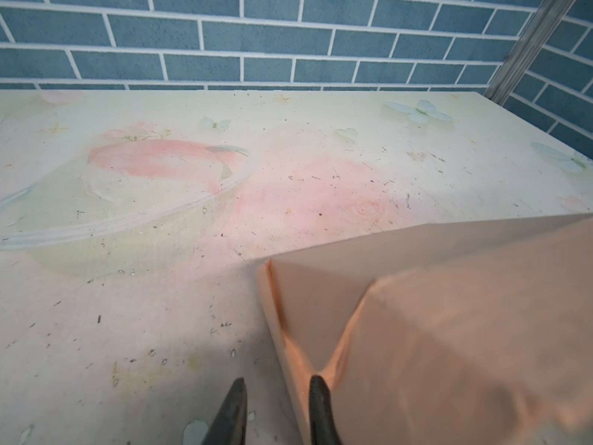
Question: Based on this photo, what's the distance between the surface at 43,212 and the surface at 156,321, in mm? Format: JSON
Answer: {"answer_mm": 161}

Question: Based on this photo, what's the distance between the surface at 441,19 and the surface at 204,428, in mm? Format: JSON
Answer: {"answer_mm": 663}

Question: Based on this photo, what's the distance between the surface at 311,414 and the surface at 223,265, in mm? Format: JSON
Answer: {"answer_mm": 147}

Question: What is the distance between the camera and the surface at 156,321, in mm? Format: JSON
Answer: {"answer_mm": 165}

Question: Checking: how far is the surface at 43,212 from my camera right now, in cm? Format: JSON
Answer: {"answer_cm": 21.3}

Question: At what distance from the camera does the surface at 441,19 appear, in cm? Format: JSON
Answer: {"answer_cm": 50.6}

